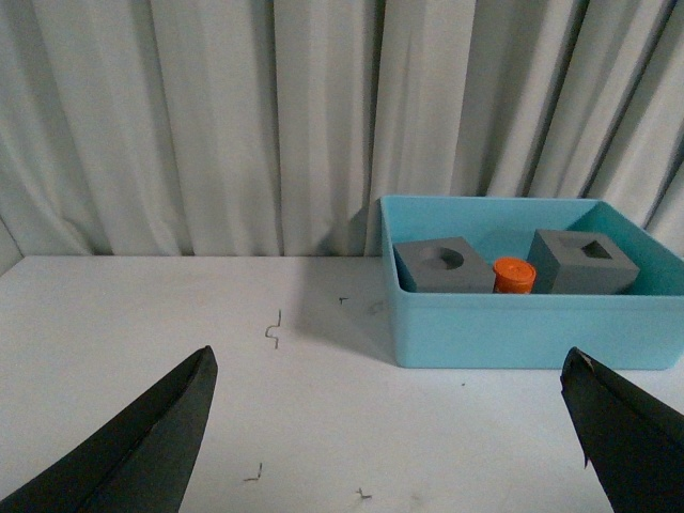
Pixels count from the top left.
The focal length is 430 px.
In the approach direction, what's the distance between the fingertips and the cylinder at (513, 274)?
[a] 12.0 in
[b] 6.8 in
[a] 12.0 in

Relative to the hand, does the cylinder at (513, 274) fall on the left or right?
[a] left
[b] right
[b] right

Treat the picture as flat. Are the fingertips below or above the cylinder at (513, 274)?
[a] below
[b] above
[a] below

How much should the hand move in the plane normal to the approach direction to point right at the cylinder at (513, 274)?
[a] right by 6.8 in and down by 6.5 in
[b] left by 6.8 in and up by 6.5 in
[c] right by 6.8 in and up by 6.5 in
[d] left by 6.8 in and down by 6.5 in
[a] right by 6.8 in and down by 6.5 in

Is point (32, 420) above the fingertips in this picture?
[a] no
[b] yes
[a] no

